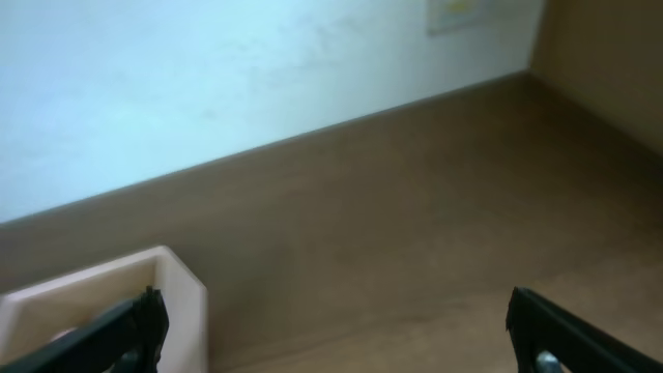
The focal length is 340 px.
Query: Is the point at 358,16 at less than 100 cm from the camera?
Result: Yes.
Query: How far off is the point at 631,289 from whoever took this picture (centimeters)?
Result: Around 37 cm.
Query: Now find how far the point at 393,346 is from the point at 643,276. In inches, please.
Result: Around 12 in.
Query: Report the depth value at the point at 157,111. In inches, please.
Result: Around 23 in.
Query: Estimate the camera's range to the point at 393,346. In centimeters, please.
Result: Around 37 cm.
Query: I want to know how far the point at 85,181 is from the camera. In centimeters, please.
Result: Around 63 cm.
